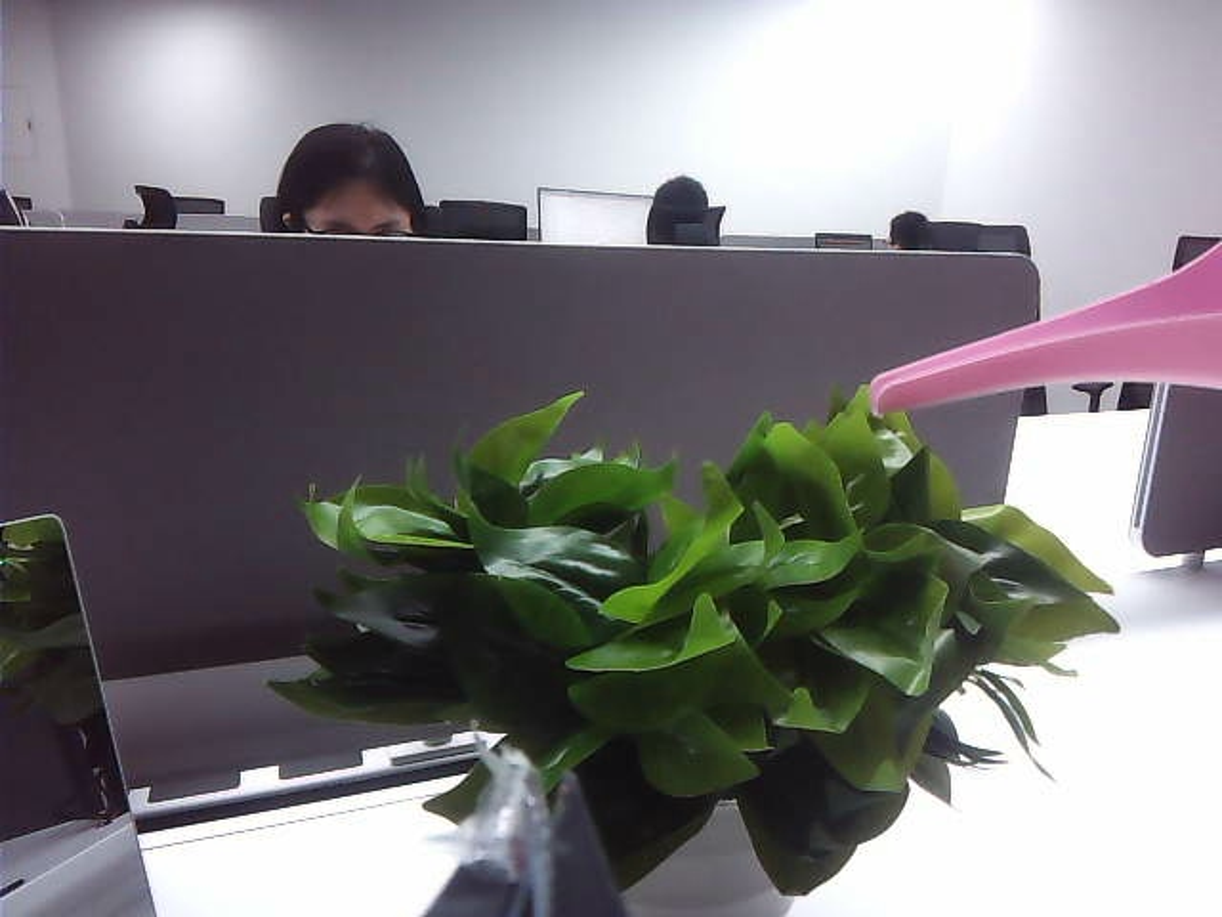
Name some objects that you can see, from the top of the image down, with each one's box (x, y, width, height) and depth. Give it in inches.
- white monitor: [538, 187, 115, 58]; 160.5 in
- black office chair: [174, 197, 51, 17]; 135.5 in
- black office chair: [426, 201, 101, 40]; 117.7 in
- dark desk divider: [0, 229, 1039, 449]; 22.9 in
- black office chair: [815, 233, 58, 17]; 185.3 in
- green potted plant: [275, 394, 842, 502]; 10.7 in

